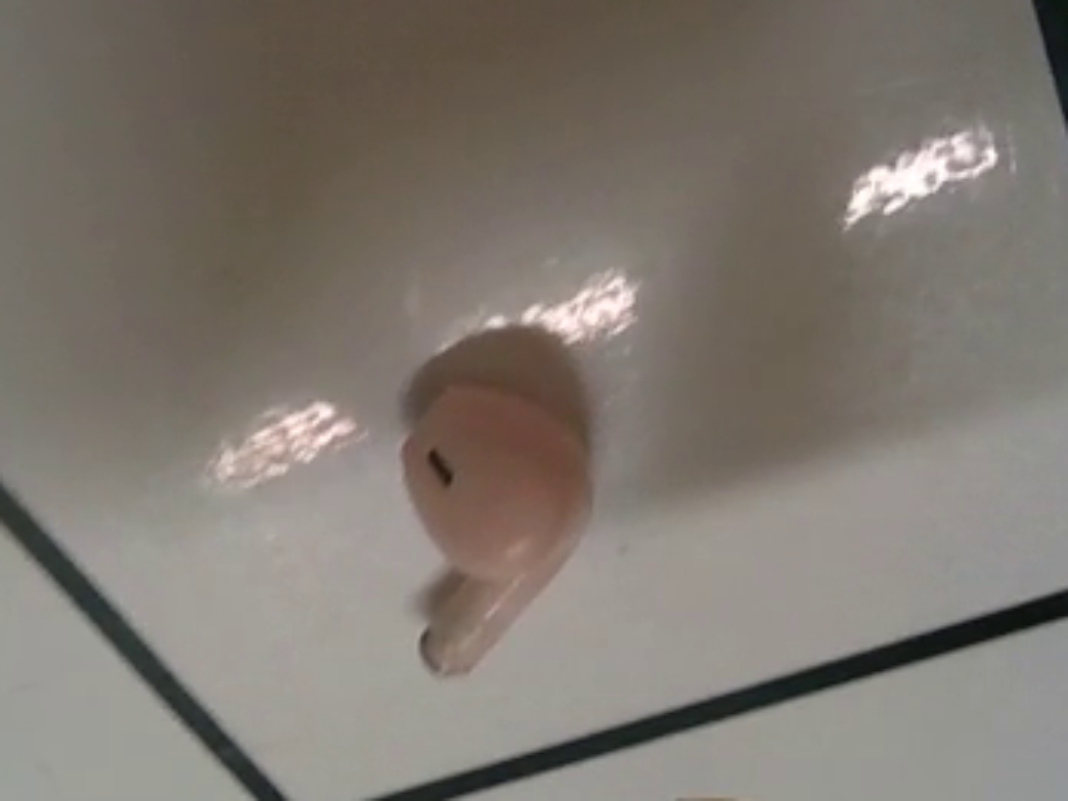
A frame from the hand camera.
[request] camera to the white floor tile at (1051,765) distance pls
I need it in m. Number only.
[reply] 0.13
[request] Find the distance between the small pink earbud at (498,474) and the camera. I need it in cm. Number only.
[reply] 10
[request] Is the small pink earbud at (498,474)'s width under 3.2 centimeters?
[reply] Yes
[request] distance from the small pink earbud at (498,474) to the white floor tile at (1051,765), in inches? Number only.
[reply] 3
